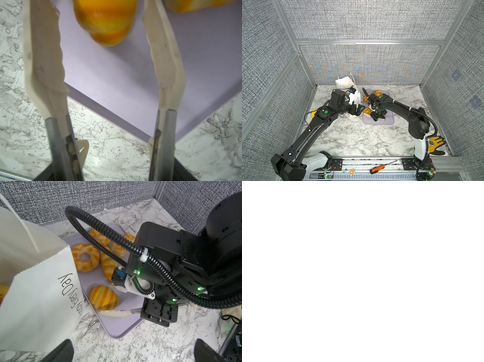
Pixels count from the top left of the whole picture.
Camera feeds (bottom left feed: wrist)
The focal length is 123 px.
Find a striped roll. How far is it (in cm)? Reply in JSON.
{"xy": [103, 297], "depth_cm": 35.8}
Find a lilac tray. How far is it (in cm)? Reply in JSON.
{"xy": [114, 326], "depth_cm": 36.4}
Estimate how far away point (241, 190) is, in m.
0.509
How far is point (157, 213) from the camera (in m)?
0.685
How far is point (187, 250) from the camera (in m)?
0.140
